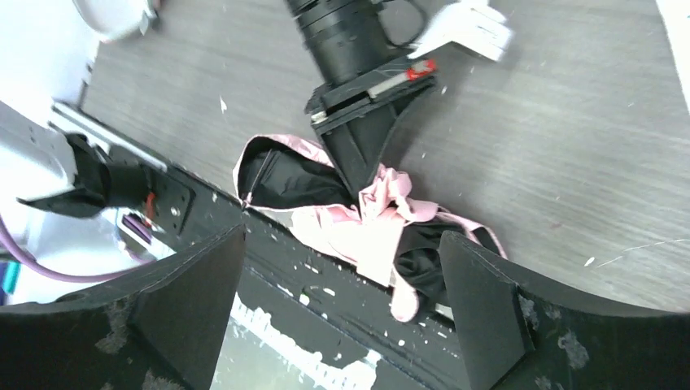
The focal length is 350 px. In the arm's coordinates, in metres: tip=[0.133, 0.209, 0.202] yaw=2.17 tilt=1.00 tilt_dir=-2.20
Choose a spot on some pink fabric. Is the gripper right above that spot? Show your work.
Pink fabric: pixel (329, 227)
Spot straight below the gripper: (428, 222)
Offset right in the picture ≈ -0.087 m
Offset up in the picture ≈ -0.006 m
Picture right, in the arm's axes = (cos(yaw), sin(yaw)) = (cos(2.17), sin(2.17)) = (-0.564, 0.826)
Picture up, in the arm's axes = (-sin(yaw), cos(yaw)) = (-0.826, -0.564)
Move = offset right × picture right + offset up × picture up = -0.087 × (-0.564, 0.826) + (-0.006) × (-0.826, -0.564) = (0.054, -0.068) m
New position = tip + move = (0.133, 0.209) + (0.054, -0.068) = (0.187, 0.141) m
Length of the move = √(0.054² + (-0.068)²) = 0.087 m
Lined up (within 0.02 m)? 0.087 ≥ 0.02, so no
